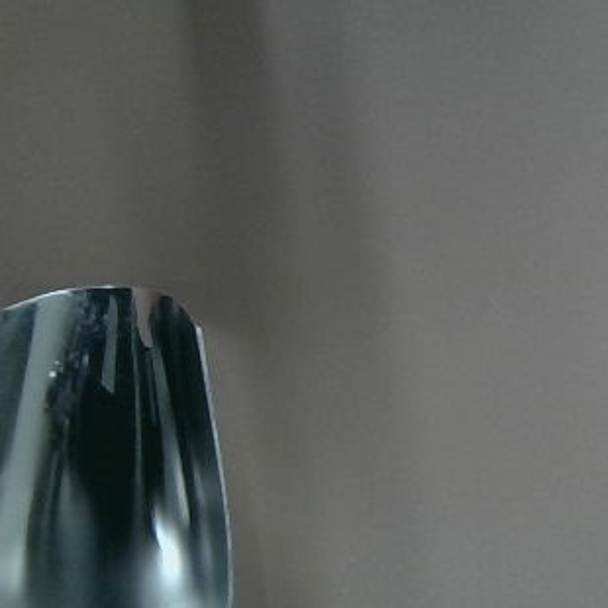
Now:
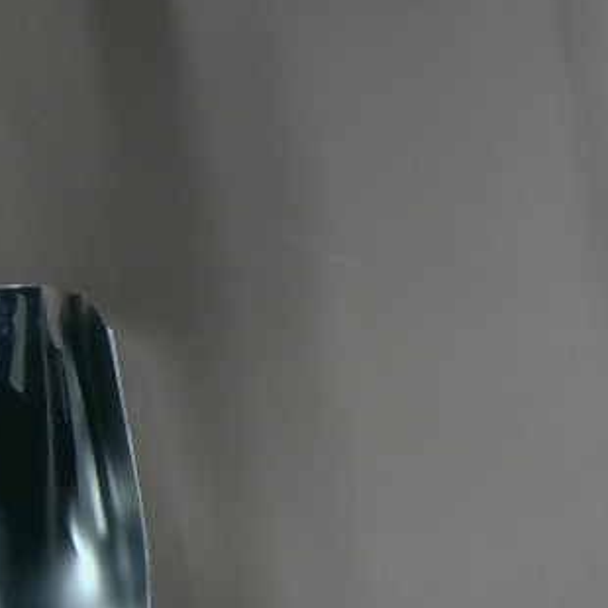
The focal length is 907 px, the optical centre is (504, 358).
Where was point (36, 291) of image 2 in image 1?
[127, 291]
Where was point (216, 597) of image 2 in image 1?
[287, 589]
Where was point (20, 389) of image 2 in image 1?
[110, 385]
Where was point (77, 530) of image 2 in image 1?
[160, 521]
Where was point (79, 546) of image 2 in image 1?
[161, 536]
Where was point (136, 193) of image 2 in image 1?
[221, 200]
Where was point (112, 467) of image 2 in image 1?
[197, 461]
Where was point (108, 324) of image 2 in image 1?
[197, 324]
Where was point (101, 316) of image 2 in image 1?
[189, 316]
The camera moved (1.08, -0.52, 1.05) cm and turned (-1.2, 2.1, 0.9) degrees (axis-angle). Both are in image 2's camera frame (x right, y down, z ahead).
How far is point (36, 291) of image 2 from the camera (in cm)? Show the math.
Same point in image 1: (127, 291)
Lens distortion: small
With the camera's turn undone = (127, 291) rotated by (1.2, -2.1, -0.9) degrees = (86, 277)
Shift in x = 86 - 36 = 50 px
Pixels from centre = 86 - 504 = -418 px
Depth = (focal length × move right - pixels from centre × move ahead) / shift = (907 × 1.08 - (-418) × 1.05) / 50 = (979.56 - (-438.9)) / 50 = 1418.46 / 50 = 28.4 cm
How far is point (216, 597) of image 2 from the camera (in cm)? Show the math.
Same point in image 1: (287, 589)
Lens distortion: small
With the camera's turn undone = (287, 589) rotated by (1.2, -2.1, -0.9) degrees = (256, 575)
Shift in x = 256 - 216 = 40 px
Pixels from centre = 256 - 504 = -248 px
Depth = (focal length × move right - pixels from centre × move ahead) / shift = (907 × 1.08 - (-248) × 1.05) / 40 = (979.56 - (-260.4)) / 40 = 1239.96 / 40 = 31.0 cm
